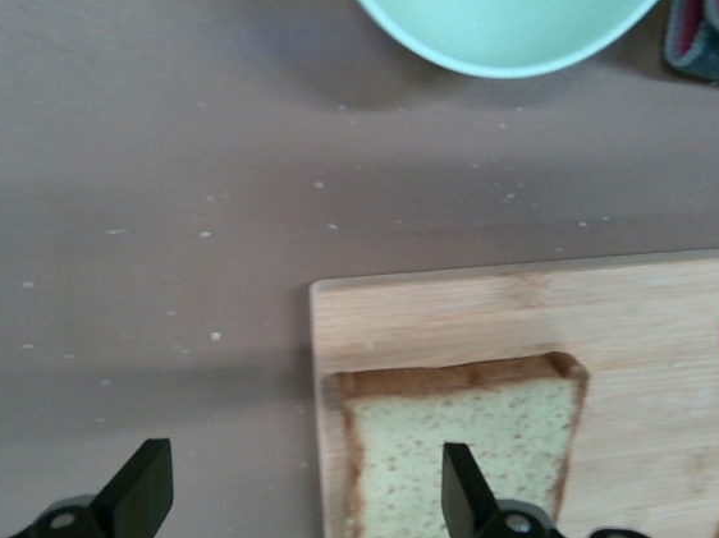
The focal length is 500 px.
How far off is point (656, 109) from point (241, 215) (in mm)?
190

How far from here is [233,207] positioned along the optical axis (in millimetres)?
210

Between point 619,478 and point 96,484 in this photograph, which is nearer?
point 96,484

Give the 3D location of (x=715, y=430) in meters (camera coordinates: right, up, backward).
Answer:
(0.194, -0.088, -0.272)

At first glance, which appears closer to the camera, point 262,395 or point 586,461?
point 262,395

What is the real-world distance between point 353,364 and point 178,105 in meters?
0.13

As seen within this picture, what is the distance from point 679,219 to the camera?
24.4 cm

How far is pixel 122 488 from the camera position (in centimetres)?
11.9

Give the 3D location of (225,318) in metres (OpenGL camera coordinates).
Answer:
(-0.061, -0.023, -0.224)

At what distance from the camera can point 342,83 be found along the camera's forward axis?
0.20 meters

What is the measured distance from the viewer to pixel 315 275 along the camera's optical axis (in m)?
0.23

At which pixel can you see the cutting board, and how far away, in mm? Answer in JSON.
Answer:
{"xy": [647, 338], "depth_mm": 246}

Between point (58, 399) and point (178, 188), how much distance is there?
11.7 cm

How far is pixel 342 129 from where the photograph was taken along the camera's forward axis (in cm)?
20.6

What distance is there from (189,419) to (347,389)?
8.3 cm

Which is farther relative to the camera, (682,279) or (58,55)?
(682,279)

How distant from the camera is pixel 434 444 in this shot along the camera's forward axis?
0.23m

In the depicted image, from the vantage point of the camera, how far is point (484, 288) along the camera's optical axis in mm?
226
